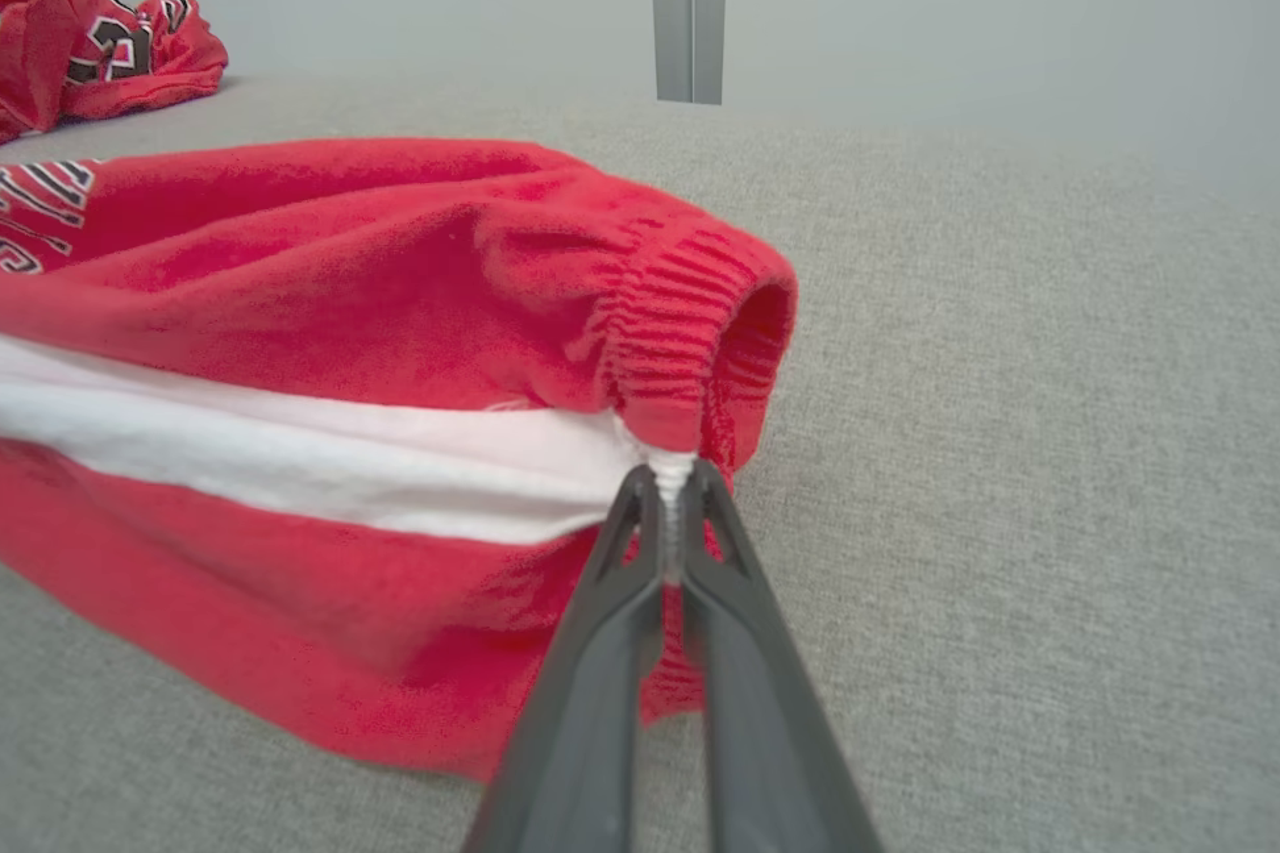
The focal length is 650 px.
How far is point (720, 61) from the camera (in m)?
0.650
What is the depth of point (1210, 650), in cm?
14.5
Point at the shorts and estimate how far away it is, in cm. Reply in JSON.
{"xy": [267, 262], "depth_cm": 14.1}
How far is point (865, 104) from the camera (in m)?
0.625
